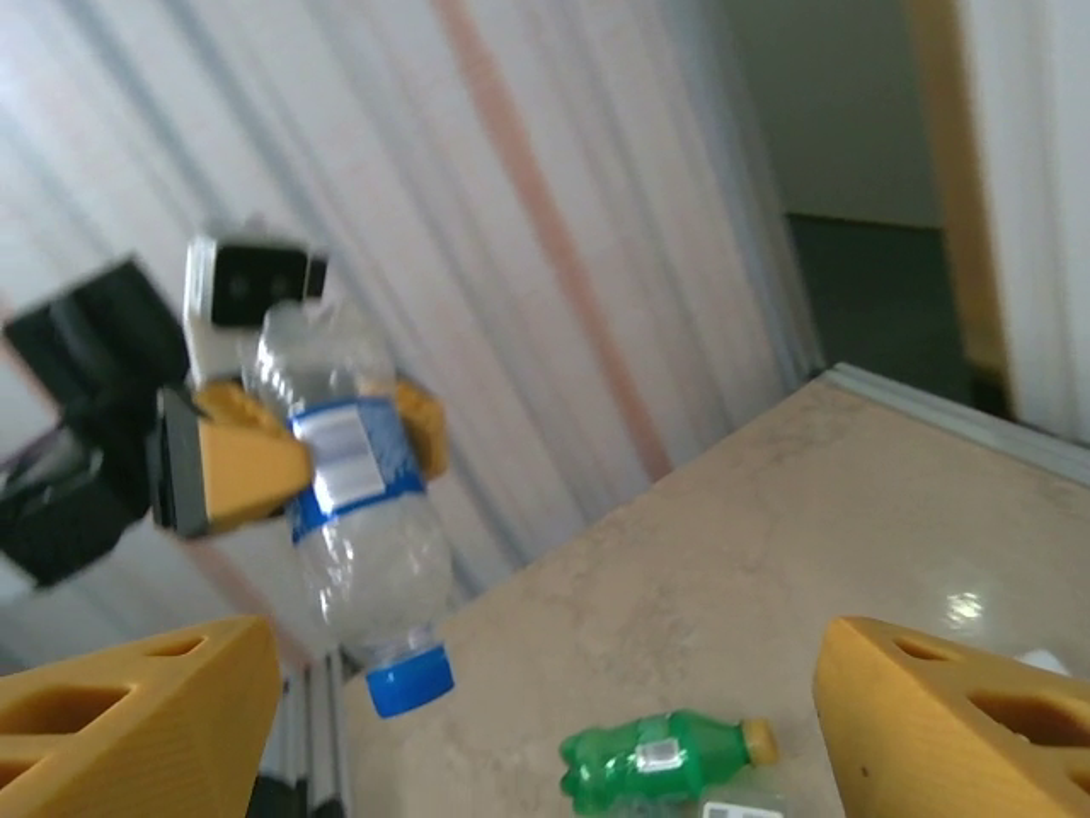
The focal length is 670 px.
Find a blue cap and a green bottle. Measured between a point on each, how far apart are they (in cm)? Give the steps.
Blue cap: pixel (402, 685), depth ≈ 23.7 cm
Green bottle: pixel (675, 754), depth ≈ 47.8 cm
Gap across the image ≈ 20.9 cm
Depth gap = 47.8 - 23.7 = 24.1 cm
Distance = sqrt(gap across the image^2 + depth gap^2) = sqrt(20.9^2 + 24.1^2) = 31.9 cm
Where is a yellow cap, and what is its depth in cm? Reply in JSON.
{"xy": [758, 737], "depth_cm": 47.4}
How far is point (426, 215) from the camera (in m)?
0.721
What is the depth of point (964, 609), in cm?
53.2
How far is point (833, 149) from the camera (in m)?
2.986
